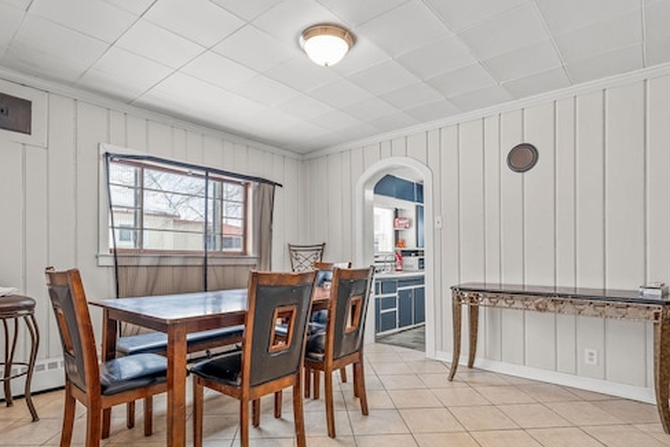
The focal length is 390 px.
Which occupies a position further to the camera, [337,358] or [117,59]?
[117,59]

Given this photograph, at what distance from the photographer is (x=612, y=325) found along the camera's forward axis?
3014 millimetres

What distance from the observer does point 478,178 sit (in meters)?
3.88

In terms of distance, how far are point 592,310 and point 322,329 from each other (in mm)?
1911

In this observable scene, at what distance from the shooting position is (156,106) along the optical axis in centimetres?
377

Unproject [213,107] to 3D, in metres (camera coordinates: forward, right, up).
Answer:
(3.81, -1.15, 1.08)

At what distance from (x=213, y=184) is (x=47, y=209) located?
5.22ft

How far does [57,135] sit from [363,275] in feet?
9.21

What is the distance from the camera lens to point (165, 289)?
3.79 metres

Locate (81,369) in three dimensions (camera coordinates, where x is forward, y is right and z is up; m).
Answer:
(1.78, -1.17, -0.68)

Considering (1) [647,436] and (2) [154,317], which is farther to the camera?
(1) [647,436]

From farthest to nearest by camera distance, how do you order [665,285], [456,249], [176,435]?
[456,249]
[665,285]
[176,435]

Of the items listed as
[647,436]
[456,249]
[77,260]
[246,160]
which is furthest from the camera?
[246,160]

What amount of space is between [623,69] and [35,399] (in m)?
5.12

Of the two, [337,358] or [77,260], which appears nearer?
[337,358]

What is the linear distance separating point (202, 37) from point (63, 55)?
1.07 metres

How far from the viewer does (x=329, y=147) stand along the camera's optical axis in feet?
17.0

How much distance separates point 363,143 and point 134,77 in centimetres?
255

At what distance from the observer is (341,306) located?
242cm

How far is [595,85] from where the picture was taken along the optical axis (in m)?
3.23

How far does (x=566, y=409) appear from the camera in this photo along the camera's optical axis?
2699 mm

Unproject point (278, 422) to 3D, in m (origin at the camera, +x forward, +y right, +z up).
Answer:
(2.49, -0.37, -1.31)

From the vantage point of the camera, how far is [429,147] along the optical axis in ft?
14.0
